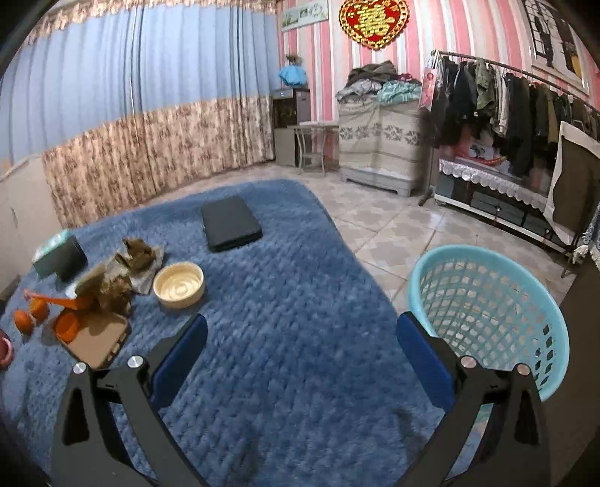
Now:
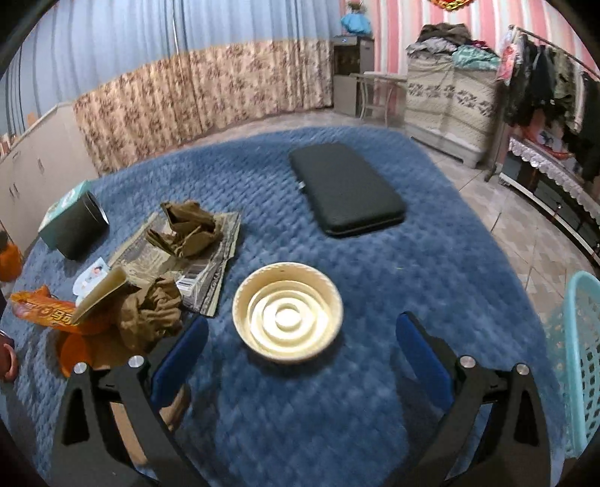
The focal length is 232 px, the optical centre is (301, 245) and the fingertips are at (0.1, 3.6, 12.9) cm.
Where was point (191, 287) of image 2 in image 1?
[138, 283]
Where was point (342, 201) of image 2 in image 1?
[222, 232]
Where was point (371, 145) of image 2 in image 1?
[259, 194]
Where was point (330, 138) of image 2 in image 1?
[231, 193]
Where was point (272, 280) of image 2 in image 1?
[174, 272]
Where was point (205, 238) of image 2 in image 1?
[146, 258]
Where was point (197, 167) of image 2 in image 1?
[145, 221]
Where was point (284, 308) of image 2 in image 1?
[180, 285]
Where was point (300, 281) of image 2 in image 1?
[187, 272]
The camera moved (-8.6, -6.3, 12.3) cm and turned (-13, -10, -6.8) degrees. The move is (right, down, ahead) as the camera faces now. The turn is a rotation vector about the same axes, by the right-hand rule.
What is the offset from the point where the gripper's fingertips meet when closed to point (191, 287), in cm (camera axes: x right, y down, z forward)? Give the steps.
Same point in image 1: (138, 283)
Lens distortion: noticeable, but triangulation still works here
Corrected for the turn = (138, 283) rotated by (13, 10, 6.8) degrees = (193, 214)
Disparity in y = 214 - 287 = -73 px
Pixels from centre = 214 - 245 = -31 px
Depth = (focal length * move down - pixels from centre * move ahead) / disparity = (232 * (-6.3) - (-31) * 12.3) / (-73) = (-1461.6 - (-381.3)) / (-73) = -1080.3 / (-73) = 14.8 cm
Right of the camera ~ -7.7 cm
Down from the camera ~ 2.9 cm
Offset = (right, down, depth) - fingertips = (-7.7, 2.9, 14.8) - (0.1, 3.6, 12.9) = (-7.8, -0.7, 1.9) cm
Between the fingers? no
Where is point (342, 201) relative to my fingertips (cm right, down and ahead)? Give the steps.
Same point in image 1: (222, 232)
Lens distortion: too large to triangulate
Depth by eye ~ 19.6 cm
Right of the camera ~ 3.6 cm
Down from the camera ~ -3.8 cm
Offset = (right, down, depth) - fingertips = (3.6, -3.8, 19.6) - (0.1, 3.6, 12.9) = (3.5, -7.4, 6.7) cm
Between the fingers? no
